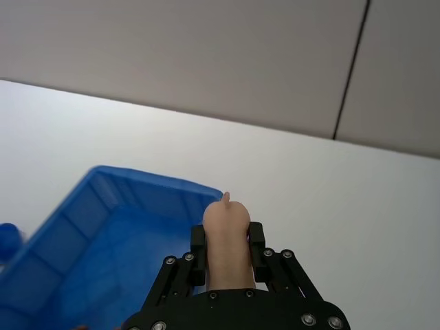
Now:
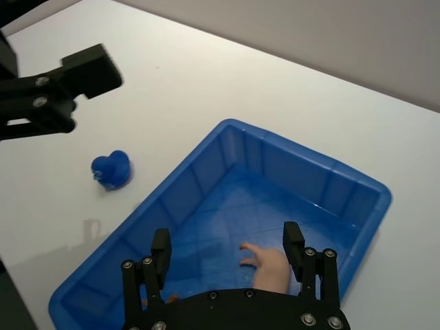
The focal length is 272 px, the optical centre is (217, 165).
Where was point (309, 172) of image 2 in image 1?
[169, 195]
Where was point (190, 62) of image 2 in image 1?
[72, 124]
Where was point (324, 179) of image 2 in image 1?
[179, 197]
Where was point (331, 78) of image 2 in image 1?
[195, 116]
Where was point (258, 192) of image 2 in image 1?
[139, 224]
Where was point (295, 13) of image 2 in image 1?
[153, 70]
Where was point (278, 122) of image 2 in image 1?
[154, 161]
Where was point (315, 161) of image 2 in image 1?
[168, 184]
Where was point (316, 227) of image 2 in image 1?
hidden
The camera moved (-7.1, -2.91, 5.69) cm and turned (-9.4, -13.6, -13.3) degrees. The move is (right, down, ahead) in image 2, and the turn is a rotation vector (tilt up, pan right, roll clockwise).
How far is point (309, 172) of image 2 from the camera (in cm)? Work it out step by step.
Same point in image 1: (169, 195)
Lens distortion: small
With the camera's turn undone = (169, 195) rotated by (9.4, 13.6, 13.3) degrees = (233, 146)
Shift in x = 233 - 309 = -76 px
Pixels from centre = 233 - 217 = 16 px
Depth = (focal length * move right - pixels from centre * move ahead) / shift = (272 * (-7.1) - 16 * 5.69) / (-76) = (-1931.2 - 91.04) / (-76) = -2022.24 / (-76) = 26.6 cm
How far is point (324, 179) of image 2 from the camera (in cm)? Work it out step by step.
Same point in image 1: (179, 197)
Lens distortion: small
With the camera's turn undone = (179, 197) rotated by (9.4, 13.6, 13.3) degrees = (242, 150)
Shift in x = 242 - 324 = -82 px
Pixels from centre = 242 - 217 = 25 px
Depth = (focal length * move right - pixels from centre * move ahead) / shift = (272 * (-7.1) - 25 * 5.69) / (-82) = (-1931.2 - 142.25) / (-82) = -2073.45 / (-82) = 25.3 cm
